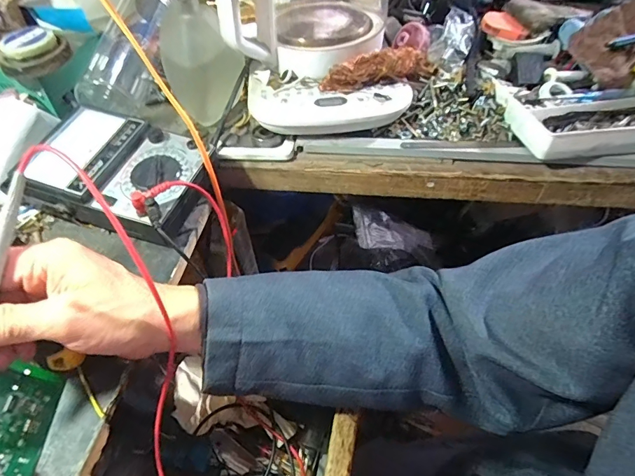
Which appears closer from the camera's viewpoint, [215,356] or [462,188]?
[215,356]

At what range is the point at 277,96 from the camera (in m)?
0.42

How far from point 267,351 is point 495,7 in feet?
1.49

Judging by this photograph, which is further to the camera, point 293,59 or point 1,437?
point 293,59

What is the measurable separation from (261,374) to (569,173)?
323 millimetres

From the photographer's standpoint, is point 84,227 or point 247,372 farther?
point 84,227

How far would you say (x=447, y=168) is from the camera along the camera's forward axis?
0.40m

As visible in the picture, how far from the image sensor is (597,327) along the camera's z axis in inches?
9.95

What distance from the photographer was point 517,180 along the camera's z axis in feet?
1.29

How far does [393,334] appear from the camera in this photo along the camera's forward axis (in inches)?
12.44

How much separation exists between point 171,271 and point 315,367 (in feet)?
0.48

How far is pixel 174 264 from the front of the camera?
0.35 metres

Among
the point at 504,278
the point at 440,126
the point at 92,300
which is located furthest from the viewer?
the point at 440,126

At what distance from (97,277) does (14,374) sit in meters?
0.09

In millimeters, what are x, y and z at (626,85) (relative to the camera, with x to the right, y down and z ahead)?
(295, -147, 423)

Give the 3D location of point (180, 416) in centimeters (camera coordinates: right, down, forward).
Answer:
(-13.5, 17.4, 38.5)

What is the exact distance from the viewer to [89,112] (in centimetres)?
39.5

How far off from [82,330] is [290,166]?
0.25 m

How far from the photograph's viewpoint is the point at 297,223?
802 millimetres

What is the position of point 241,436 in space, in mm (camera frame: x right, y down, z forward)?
(-80, 209, 420)

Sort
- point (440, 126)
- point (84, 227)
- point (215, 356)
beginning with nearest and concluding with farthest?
point (215, 356), point (84, 227), point (440, 126)

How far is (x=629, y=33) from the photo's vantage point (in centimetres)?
43.1

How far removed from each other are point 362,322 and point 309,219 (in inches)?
19.78
